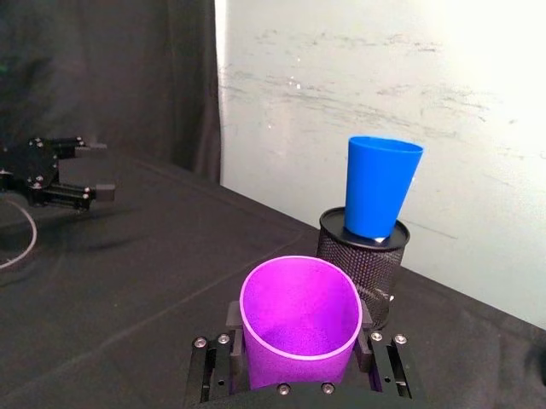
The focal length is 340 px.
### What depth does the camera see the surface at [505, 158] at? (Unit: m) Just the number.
0.556

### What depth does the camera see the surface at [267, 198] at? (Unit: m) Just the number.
0.991

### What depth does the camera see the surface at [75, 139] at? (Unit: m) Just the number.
0.398

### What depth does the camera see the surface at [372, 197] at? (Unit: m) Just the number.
0.281

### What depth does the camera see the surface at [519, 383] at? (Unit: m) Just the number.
0.283

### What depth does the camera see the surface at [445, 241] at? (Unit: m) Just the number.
0.658

